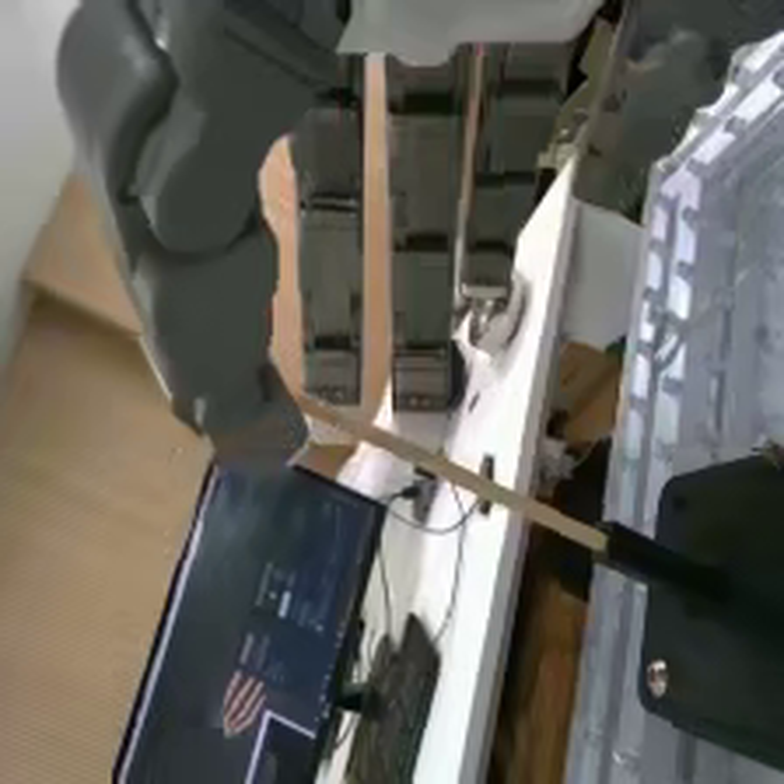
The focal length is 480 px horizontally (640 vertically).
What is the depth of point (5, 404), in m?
2.33
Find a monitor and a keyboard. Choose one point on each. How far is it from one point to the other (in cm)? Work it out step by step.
Monitor: pixel (253, 614), depth ≈ 82.4 cm
Keyboard: pixel (397, 708), depth ≈ 67.5 cm
Difference in the image plane ≈ 25.2 cm
Depth difference = 82.4 - 67.5 = 14.9 cm
Total distance = √(difference in the image plane² + depth difference²) = √(25.2² + 14.9²) = 29.3 cm
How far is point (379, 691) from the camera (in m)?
0.81
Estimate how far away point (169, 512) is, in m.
2.41
